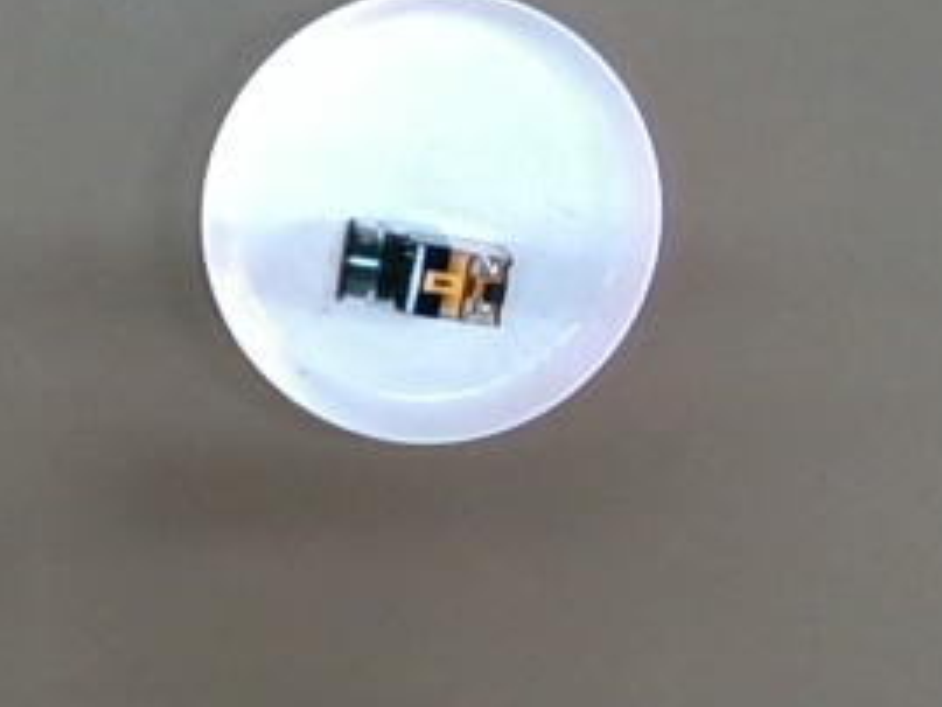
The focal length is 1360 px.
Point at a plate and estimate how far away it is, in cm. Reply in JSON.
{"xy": [449, 117], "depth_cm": 55.0}
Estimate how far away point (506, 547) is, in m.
0.60
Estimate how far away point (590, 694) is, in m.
0.61
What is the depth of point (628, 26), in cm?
54.8
